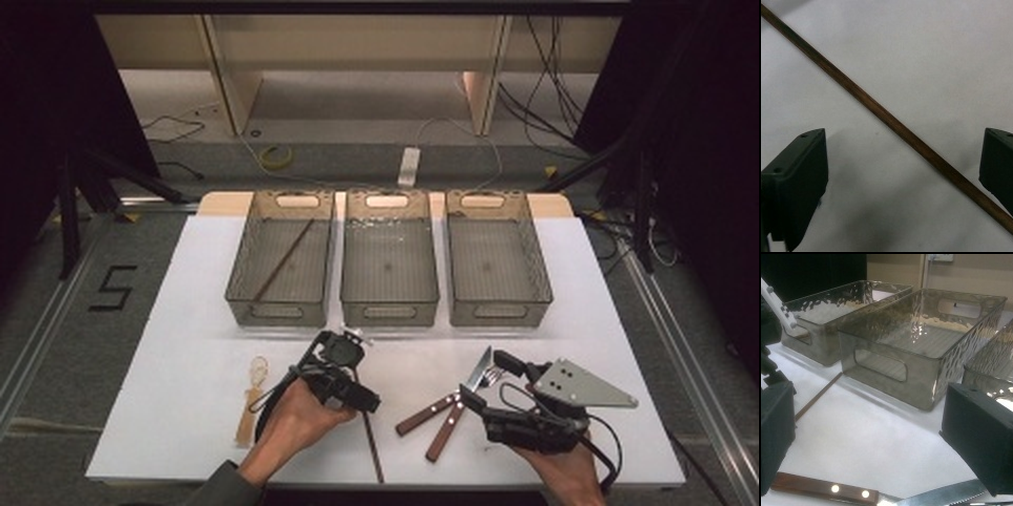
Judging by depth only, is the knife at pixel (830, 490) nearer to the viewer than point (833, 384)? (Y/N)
Y.
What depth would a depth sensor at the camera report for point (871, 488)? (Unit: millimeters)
209 mm.
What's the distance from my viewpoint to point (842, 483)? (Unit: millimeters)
210 mm.
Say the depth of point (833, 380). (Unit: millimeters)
343 mm.
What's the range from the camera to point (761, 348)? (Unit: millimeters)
239 mm.
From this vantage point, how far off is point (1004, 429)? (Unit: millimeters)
81 mm.
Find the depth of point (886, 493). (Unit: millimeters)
206 mm.
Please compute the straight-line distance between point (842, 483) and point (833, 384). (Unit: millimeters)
160 mm.
